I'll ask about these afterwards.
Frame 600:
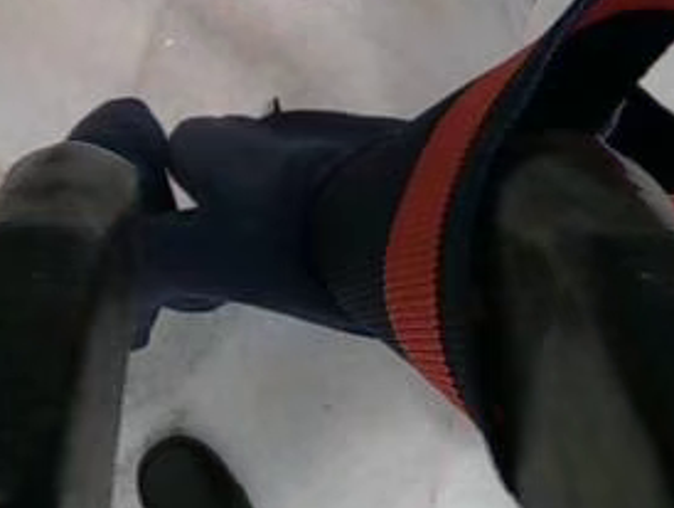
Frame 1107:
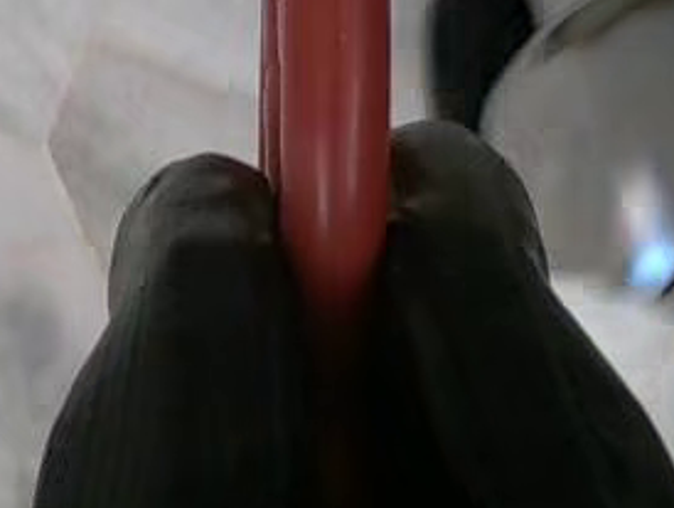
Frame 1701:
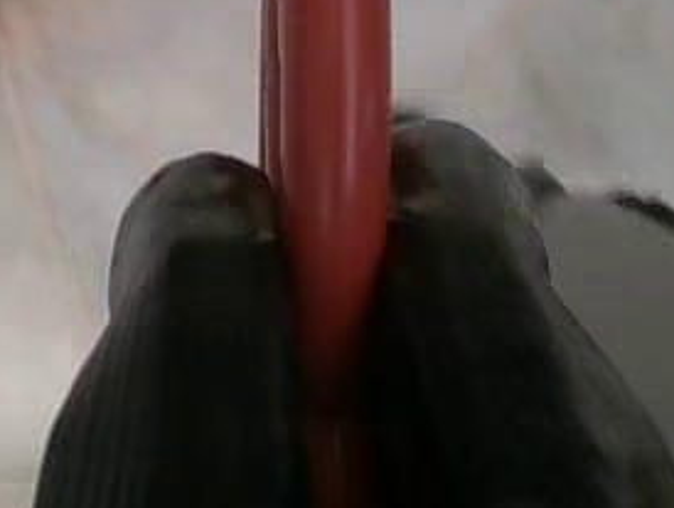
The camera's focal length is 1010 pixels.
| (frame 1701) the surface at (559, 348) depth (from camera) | 7 cm |
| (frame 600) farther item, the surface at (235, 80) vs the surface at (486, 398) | the surface at (235, 80) |
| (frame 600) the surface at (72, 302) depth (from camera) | 7 cm |
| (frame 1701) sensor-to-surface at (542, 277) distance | 7 cm |
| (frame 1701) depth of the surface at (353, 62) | 7 cm |
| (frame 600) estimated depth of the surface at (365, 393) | 77 cm |
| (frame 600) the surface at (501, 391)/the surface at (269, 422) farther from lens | the surface at (269, 422) |
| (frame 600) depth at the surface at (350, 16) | 77 cm |
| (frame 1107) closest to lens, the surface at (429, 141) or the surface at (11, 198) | the surface at (429, 141) |
